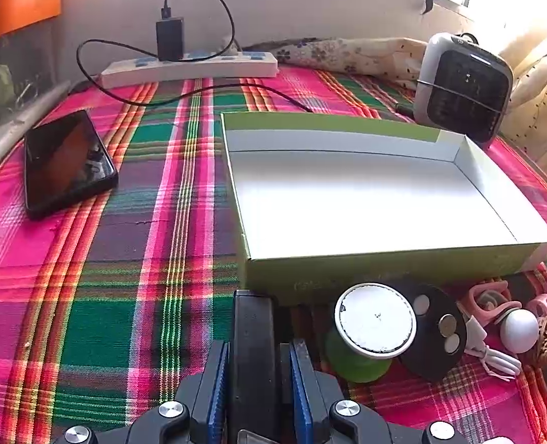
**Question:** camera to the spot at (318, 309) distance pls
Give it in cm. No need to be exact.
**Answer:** It's 15 cm away.

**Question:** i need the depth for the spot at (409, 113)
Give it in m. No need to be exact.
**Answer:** Roughly 0.38 m.

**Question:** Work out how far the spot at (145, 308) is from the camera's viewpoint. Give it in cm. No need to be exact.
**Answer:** The spot at (145, 308) sits about 14 cm away.

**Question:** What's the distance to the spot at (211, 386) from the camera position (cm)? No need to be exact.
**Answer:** Roughly 8 cm.

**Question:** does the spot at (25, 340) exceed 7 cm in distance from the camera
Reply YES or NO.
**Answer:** YES

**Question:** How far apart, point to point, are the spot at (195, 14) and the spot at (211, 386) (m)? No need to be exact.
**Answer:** 0.57 m

